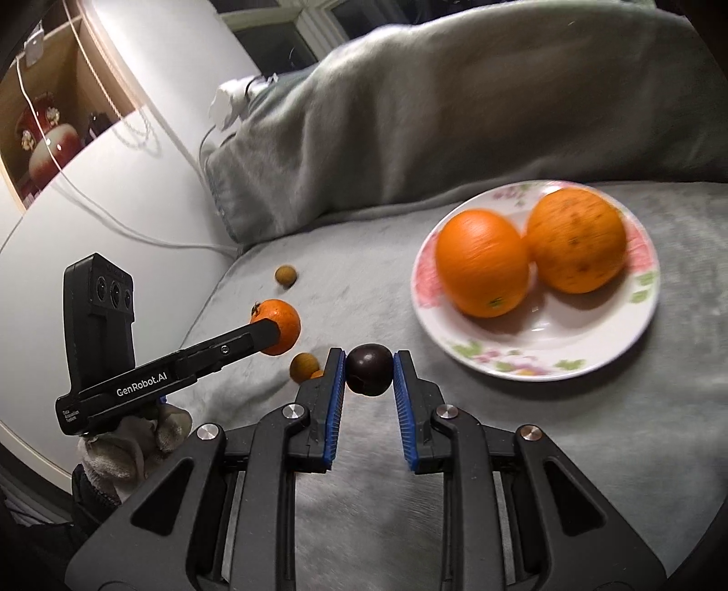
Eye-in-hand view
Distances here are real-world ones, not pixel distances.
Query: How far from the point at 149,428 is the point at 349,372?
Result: 15.1 centimeters.
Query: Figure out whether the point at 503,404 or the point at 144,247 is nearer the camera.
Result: The point at 503,404.
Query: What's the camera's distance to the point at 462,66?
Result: 18.0 centimeters.
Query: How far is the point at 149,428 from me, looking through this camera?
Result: 12.8 centimeters.
